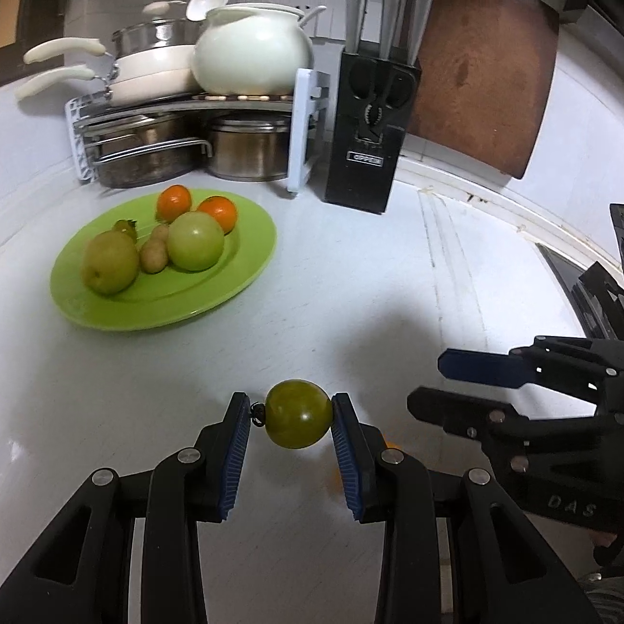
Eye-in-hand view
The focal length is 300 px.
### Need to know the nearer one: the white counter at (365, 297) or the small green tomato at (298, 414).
The small green tomato

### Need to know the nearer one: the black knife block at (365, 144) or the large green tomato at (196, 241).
The large green tomato

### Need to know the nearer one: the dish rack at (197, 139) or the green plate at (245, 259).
The green plate

